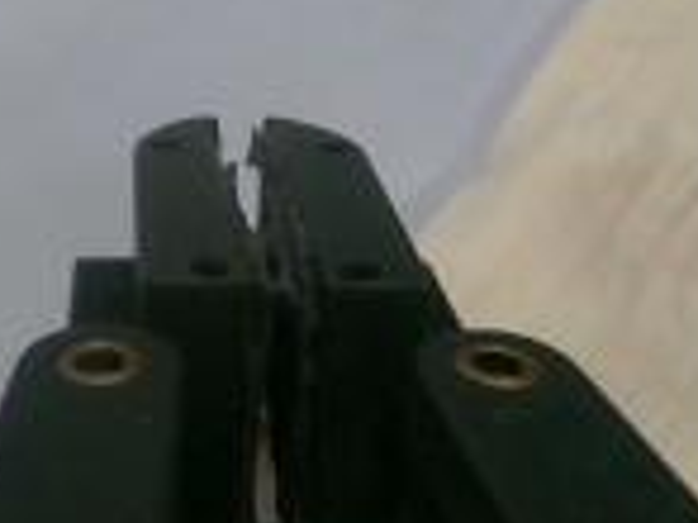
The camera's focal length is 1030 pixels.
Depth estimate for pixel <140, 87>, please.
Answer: 0.193 m.
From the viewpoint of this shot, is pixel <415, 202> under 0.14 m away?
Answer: No.
